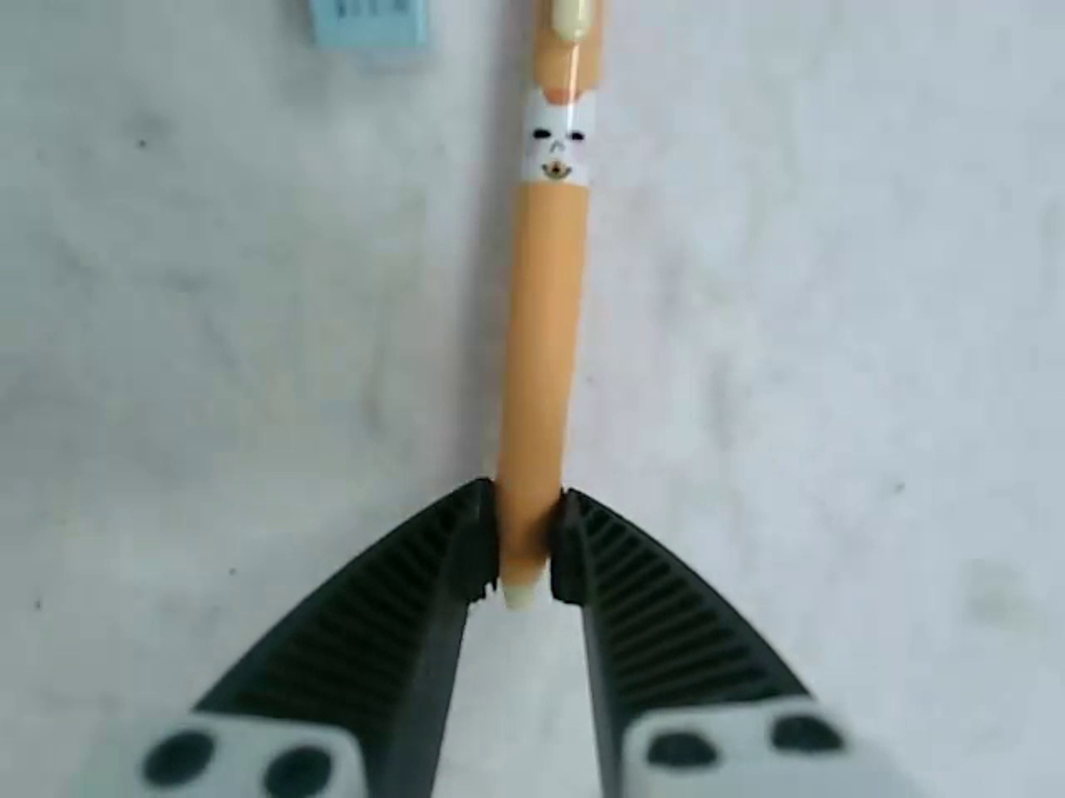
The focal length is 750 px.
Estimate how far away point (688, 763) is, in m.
0.071
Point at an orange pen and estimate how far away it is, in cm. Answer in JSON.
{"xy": [559, 107], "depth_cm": 12.1}
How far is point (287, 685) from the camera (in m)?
0.086
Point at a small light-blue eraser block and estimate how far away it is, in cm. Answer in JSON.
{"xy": [345, 24], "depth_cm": 12.2}
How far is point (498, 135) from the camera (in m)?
0.134
